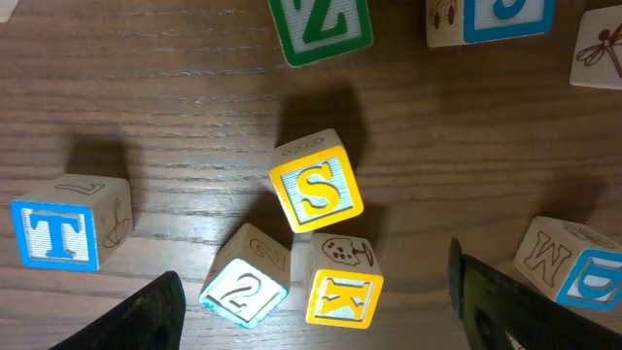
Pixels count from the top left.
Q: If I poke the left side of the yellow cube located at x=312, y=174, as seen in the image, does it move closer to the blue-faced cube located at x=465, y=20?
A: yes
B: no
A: A
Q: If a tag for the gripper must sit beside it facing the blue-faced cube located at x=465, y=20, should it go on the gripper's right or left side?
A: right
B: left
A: A
